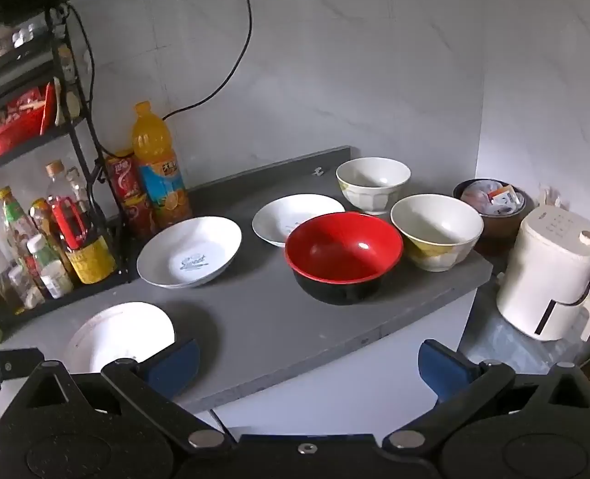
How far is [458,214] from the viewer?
20.80 inches

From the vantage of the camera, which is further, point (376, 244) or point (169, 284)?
point (169, 284)

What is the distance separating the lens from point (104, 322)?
47.1 cm

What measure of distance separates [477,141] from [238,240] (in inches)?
36.66

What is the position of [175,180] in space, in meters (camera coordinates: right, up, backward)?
(-0.244, 0.122, -0.661)

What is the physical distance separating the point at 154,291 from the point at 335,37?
678mm

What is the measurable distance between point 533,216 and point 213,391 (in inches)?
27.36

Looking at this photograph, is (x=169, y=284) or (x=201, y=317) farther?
(x=169, y=284)

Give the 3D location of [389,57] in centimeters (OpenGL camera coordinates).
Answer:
(24.0, 47.9, -77.5)

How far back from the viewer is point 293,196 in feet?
2.27

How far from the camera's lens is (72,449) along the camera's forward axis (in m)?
0.04

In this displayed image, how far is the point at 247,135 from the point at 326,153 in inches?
8.15

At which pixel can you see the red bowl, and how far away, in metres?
[344,250], 0.535 metres

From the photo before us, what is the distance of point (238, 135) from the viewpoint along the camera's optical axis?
74.6 centimetres

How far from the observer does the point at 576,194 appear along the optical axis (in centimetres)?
72.7

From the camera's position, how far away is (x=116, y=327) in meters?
0.47

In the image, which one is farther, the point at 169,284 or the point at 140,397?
the point at 169,284

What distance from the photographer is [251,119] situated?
739 mm
